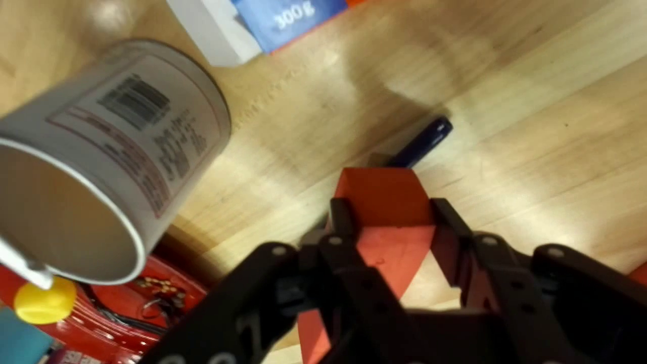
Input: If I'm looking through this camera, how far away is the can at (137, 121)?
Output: 142 mm
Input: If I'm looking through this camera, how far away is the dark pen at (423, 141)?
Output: 180 mm
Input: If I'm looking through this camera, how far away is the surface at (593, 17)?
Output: 139 mm
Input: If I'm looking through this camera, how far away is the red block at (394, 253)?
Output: 155 mm
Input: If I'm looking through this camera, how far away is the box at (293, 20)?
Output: 132 mm
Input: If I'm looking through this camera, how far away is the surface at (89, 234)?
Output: 167 mm
